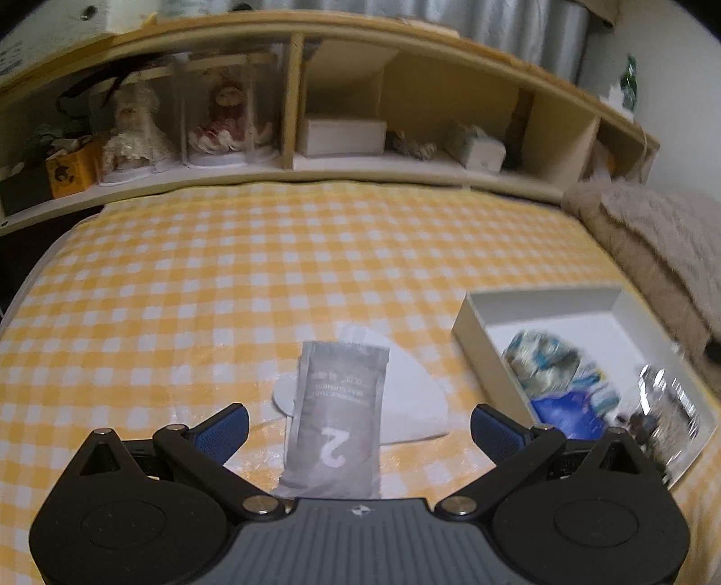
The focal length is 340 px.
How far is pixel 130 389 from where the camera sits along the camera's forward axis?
23.8 centimetres

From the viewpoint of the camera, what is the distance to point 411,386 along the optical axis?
29.9cm

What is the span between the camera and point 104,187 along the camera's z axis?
18.23 inches

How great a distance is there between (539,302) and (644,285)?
38.2 centimetres

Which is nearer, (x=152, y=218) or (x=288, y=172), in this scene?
(x=152, y=218)

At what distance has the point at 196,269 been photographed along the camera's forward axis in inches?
13.88

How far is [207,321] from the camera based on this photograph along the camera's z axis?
30.5 cm

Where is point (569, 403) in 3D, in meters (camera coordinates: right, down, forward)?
(0.172, 0.062, 0.231)

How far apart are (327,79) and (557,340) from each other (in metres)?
0.638

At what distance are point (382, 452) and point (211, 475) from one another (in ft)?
0.668

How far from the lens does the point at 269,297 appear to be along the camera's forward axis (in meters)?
0.343

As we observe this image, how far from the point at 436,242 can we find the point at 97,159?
2.171 feet

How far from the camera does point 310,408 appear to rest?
252 millimetres

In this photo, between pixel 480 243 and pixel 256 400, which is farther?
pixel 480 243

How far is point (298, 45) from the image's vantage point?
0.371 m

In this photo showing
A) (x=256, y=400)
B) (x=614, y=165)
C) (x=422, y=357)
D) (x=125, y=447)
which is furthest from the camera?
(x=614, y=165)

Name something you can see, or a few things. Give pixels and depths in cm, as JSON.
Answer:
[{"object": "grey packet", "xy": [339, 416], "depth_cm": 24.4}, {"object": "bed", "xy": [225, 270], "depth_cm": 35.9}]

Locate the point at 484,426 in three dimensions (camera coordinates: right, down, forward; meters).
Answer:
(0.050, 0.039, 0.124)
